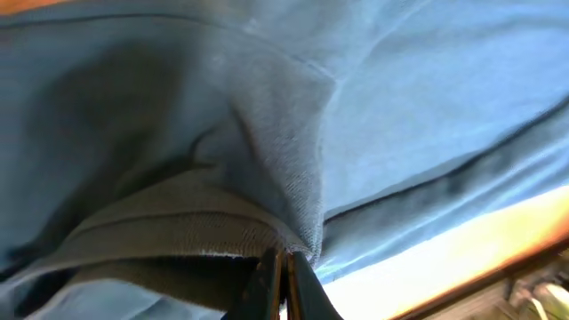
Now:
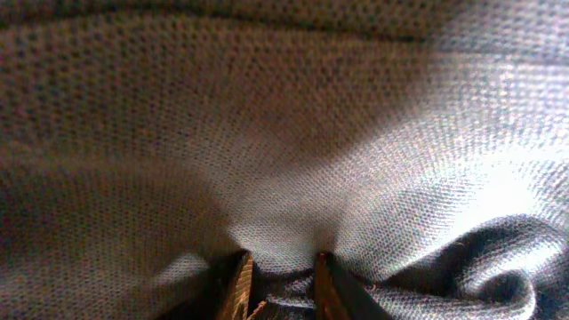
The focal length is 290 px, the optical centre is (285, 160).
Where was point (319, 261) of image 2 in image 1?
on the gripper
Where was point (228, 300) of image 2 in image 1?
on the gripper
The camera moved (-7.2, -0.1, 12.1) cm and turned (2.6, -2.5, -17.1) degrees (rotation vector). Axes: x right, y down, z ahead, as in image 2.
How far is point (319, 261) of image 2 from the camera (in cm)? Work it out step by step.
In image 1: it moves with the camera, so can't triangulate
Depth by eye ≈ 8.6 cm
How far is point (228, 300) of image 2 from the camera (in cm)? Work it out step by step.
In image 1: it moves with the camera, so can't triangulate
Depth by eye ≈ 6.1 cm
